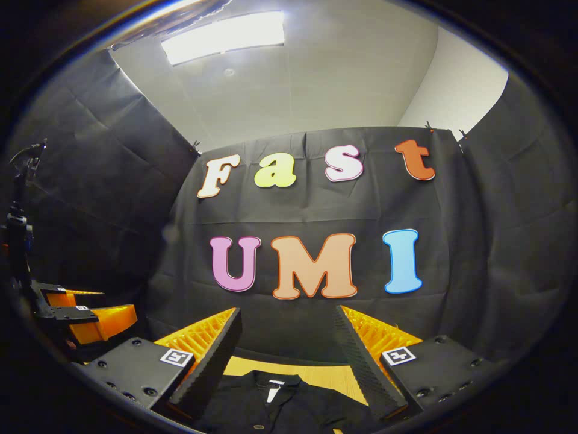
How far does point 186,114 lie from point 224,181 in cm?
176.5

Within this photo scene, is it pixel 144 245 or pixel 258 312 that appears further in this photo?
pixel 144 245

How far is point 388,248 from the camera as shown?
72.6 cm

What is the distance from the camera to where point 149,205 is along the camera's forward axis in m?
0.924

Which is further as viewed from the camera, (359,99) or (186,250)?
(359,99)

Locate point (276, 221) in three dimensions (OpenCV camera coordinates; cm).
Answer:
(-5.6, 2.2, 91.9)

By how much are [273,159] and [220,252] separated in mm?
643

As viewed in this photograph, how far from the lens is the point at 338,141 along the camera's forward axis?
40.37 inches

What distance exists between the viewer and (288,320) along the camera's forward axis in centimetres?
72.1

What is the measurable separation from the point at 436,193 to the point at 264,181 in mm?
876

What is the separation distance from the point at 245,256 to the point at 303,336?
484 millimetres

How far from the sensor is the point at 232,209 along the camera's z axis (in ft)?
3.346

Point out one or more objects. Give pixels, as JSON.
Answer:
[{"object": "shirt", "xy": [277, 403]}]

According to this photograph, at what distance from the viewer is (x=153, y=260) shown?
97.3cm

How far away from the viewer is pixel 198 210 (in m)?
1.090

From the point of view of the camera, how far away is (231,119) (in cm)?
215.3

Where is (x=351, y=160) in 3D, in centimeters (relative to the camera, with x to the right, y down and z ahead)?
(31.8, -33.7, 95.1)

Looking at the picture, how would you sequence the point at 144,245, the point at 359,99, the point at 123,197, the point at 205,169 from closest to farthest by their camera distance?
the point at 123,197
the point at 144,245
the point at 205,169
the point at 359,99
